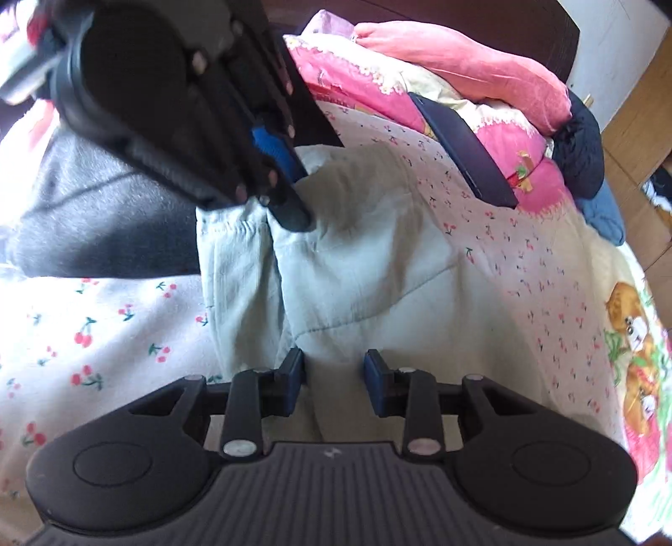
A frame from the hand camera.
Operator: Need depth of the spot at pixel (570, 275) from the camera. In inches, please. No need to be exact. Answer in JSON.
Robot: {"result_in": 13}
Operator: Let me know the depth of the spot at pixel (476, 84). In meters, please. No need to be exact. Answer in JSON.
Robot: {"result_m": 0.46}
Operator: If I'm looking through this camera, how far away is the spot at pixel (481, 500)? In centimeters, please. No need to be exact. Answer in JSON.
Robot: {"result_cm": 4}
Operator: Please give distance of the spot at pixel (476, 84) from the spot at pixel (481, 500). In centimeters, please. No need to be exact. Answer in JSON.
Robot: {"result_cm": 65}
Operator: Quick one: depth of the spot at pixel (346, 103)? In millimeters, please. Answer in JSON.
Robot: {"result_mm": 307}
